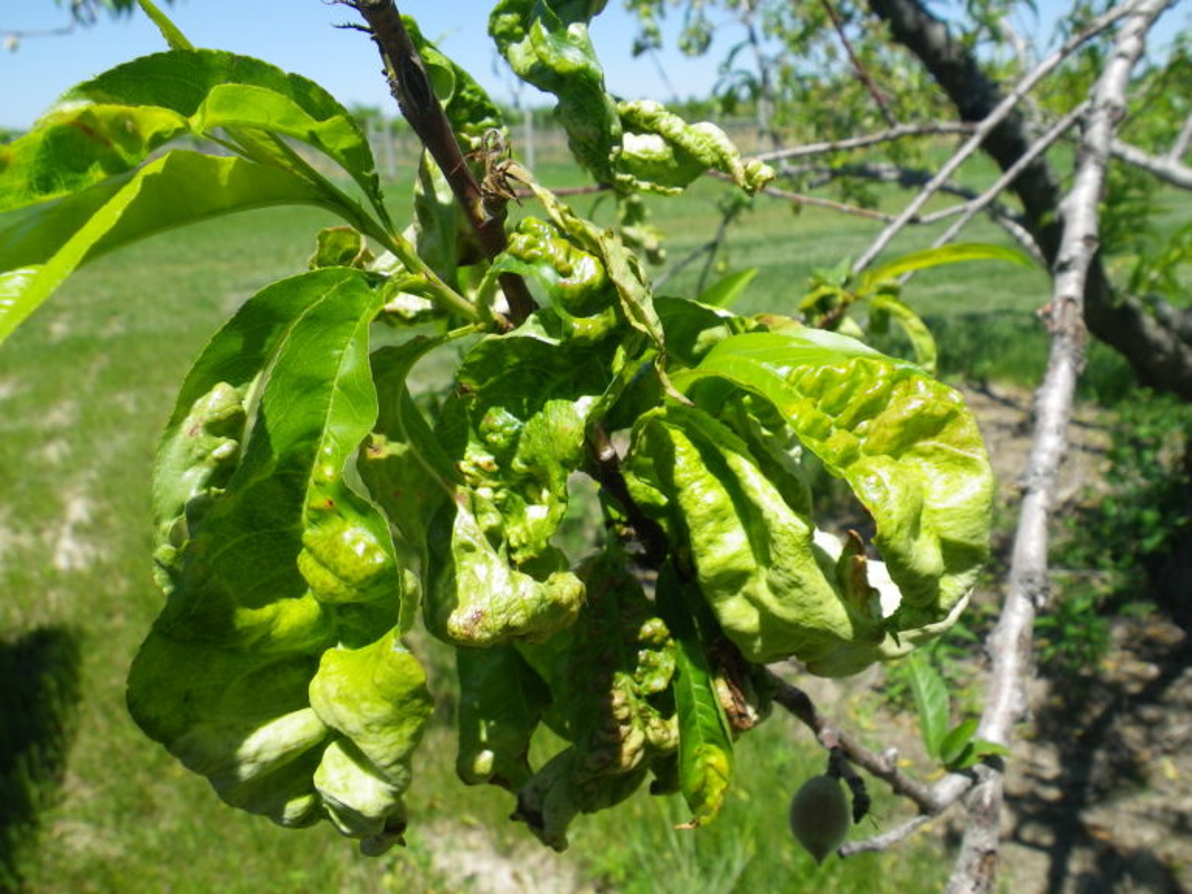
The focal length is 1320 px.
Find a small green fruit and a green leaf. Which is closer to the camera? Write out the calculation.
Small green fruit: pixel (820, 815), depth ≈ 35.3 cm
Green leaf: pixel (283, 571), depth ≈ 22.5 cm
Comparison: 22.5 < 35.3
Closer to the camera: green leaf
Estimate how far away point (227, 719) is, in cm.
22.6
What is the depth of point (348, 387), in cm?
22.4
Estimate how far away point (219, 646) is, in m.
0.224
